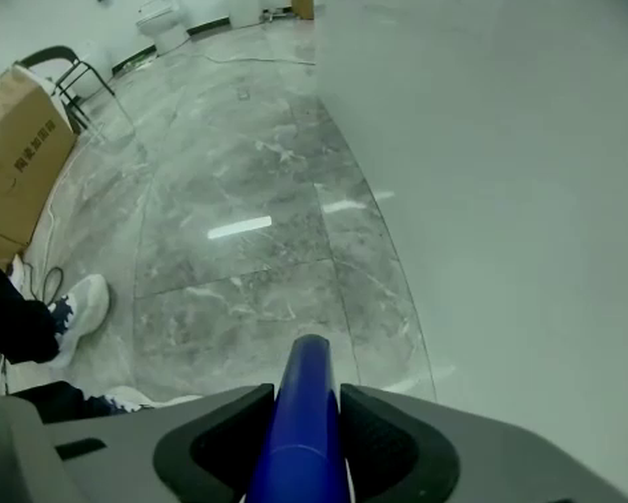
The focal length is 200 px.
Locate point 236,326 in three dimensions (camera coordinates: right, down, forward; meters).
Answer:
(-0.121, 0.114, 0.282)

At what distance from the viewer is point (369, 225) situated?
0.351 m

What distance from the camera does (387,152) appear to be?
293 mm

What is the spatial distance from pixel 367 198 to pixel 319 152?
0.152m

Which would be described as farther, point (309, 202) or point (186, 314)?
point (309, 202)

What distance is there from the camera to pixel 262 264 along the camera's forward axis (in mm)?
322

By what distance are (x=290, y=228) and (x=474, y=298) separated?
0.282m

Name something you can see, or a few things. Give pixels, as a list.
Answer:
- blue bottle (296, 477)
- white bathtub (543, 144)

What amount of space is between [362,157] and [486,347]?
0.370 meters

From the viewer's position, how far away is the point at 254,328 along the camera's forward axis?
0.282 meters

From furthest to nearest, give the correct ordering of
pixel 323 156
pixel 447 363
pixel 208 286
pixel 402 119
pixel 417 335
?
pixel 323 156 > pixel 208 286 > pixel 417 335 > pixel 402 119 > pixel 447 363

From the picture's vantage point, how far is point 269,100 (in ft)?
1.751

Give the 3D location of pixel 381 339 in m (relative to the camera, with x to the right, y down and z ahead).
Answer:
(0.103, 0.131, 0.276)

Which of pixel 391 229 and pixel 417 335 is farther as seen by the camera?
pixel 391 229

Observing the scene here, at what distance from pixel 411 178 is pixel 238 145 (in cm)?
39.2

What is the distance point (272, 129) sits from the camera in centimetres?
46.4

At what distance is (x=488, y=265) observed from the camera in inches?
5.77

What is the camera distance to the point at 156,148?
1.575 ft
